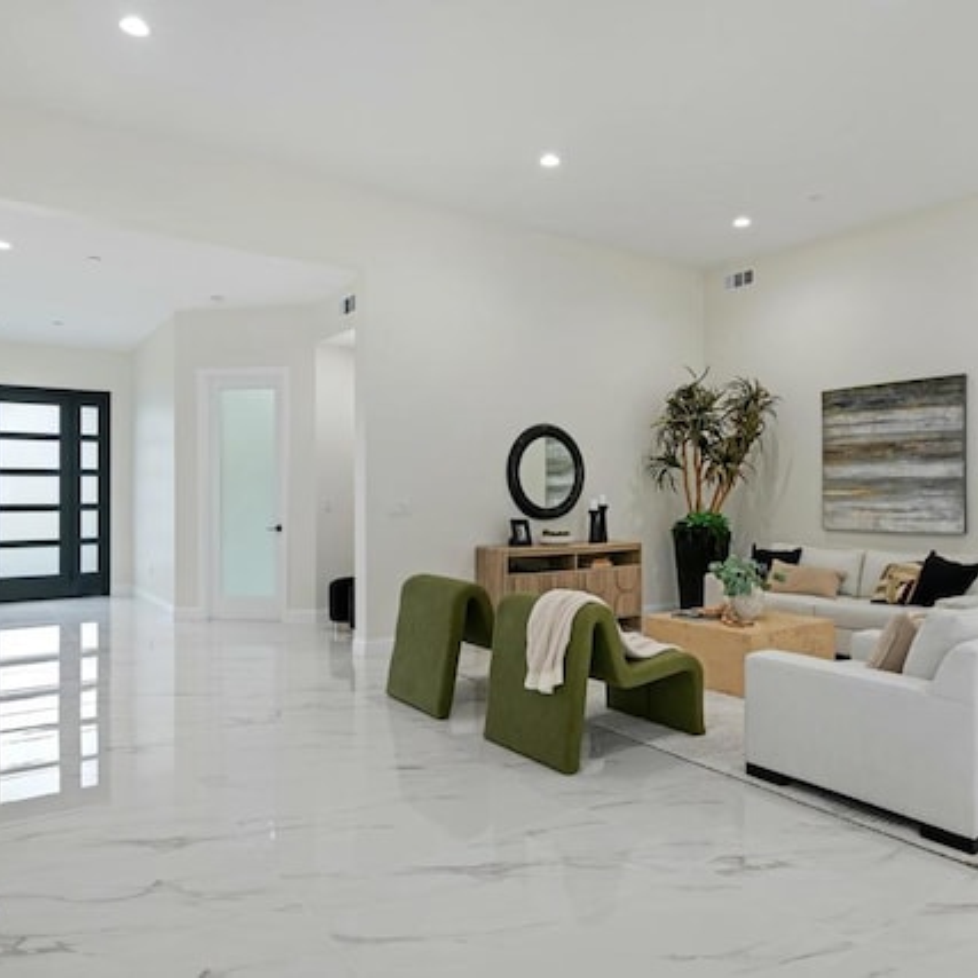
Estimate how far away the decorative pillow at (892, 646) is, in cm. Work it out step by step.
Edge pixels: (907, 611), (883, 671)
Actual span ≈ 25.4 cm
Span in pixels = √((907 - 883)² + (671 - 611)²) = 65 px
Focal length ≈ 830 px
Depth = focal length × actual span / span in pixels = 830 × 25.4 / 65 = 324.3 cm
